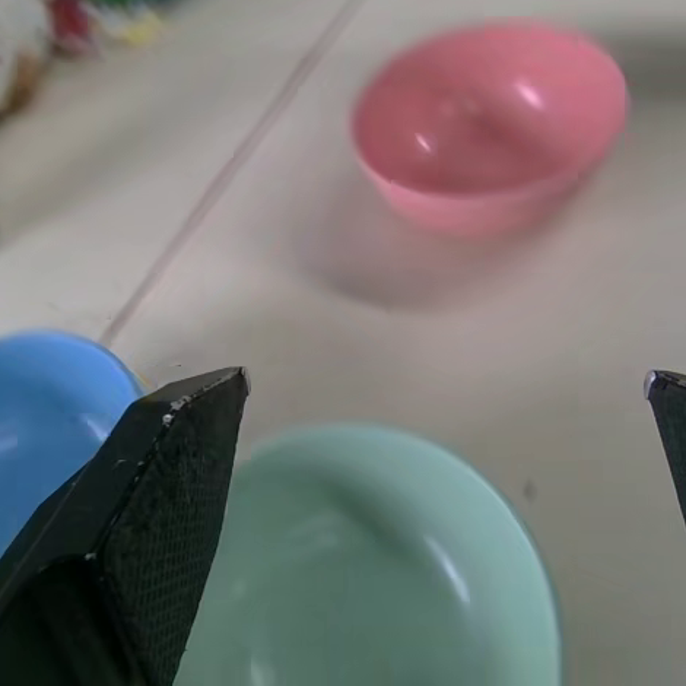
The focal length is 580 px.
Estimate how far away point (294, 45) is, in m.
0.393
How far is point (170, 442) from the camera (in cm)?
7.0
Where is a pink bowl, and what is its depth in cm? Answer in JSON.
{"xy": [480, 127], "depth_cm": 30.7}
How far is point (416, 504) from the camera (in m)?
0.179
